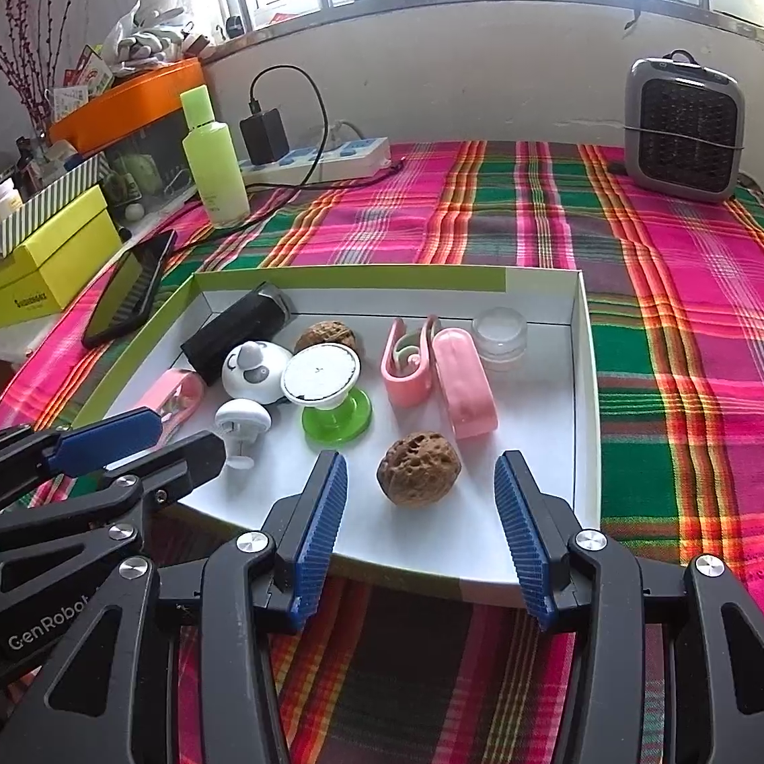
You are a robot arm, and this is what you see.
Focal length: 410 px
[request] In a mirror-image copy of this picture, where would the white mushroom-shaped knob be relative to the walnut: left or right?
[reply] right
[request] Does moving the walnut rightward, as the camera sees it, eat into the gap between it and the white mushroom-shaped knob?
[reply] no
